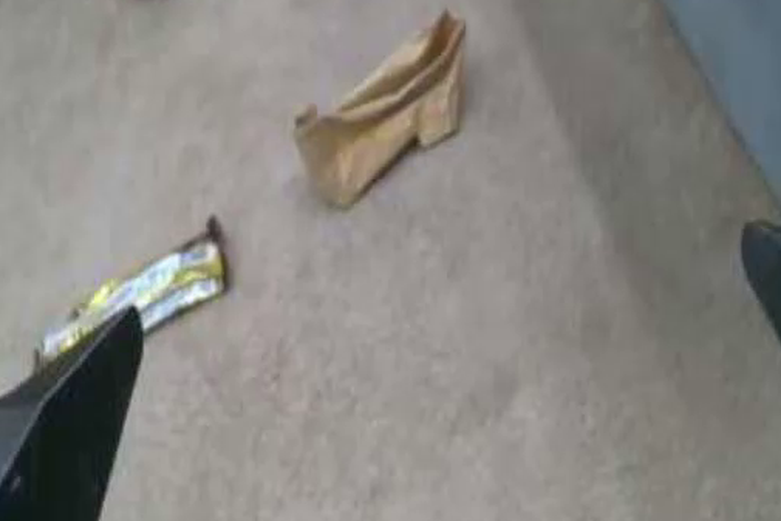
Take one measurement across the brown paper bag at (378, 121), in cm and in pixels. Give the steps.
Real size ~ 16.3 cm
Edges: (308, 172), (461, 63)
Apparent size = sqrt((461 - 308)**2 + (172 - 63)**2) = 188 px
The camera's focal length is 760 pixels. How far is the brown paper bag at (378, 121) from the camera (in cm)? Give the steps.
Depth = focal length * real size / apparent size = 760 * 16.3 / 188 = 65.9 cm
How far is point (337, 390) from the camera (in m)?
0.583
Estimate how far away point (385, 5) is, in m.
0.880
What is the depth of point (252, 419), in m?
0.592
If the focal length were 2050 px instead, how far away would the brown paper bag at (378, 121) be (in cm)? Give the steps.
Depth = focal length * real size / apparent size = 2050 * 16.3 / 188 = 177.7 cm
